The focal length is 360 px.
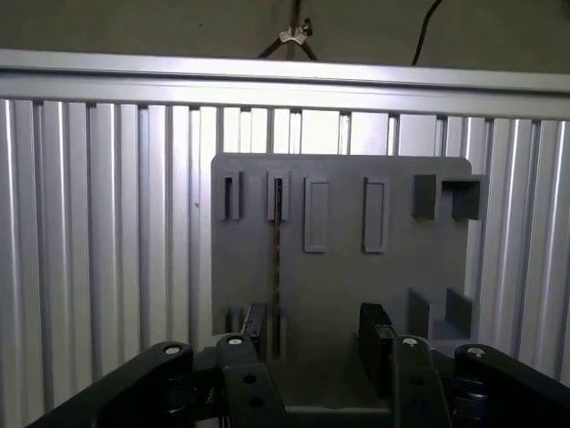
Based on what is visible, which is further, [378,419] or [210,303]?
[210,303]

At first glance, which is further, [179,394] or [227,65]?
[227,65]

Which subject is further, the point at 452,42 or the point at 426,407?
the point at 452,42

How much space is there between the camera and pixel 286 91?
0.926 feet

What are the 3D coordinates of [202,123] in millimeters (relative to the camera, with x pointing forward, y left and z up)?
(281, 64, 71)

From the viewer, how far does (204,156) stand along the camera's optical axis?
28.3 cm

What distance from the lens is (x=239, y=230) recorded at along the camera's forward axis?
28.1cm

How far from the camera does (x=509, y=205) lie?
297mm

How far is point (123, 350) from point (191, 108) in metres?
0.204

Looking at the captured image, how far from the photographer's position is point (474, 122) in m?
0.290

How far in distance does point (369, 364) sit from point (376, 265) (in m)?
0.168

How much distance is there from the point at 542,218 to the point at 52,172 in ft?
1.315

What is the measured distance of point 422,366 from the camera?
91mm

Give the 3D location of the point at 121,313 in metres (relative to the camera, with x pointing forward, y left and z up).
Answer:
(0.292, 0.133, -0.081)

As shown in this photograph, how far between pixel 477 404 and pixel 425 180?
19.0cm

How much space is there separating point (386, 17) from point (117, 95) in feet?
3.175

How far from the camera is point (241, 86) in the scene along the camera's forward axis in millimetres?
281

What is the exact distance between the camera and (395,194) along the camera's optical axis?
0.929 feet

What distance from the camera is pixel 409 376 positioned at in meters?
0.085

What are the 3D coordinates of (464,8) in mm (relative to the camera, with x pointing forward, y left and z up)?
(1015, -511, 584)

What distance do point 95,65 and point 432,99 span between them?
26.5 centimetres

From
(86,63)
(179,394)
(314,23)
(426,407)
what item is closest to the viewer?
(426,407)

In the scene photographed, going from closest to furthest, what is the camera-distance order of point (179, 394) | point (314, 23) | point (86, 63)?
1. point (179, 394)
2. point (86, 63)
3. point (314, 23)
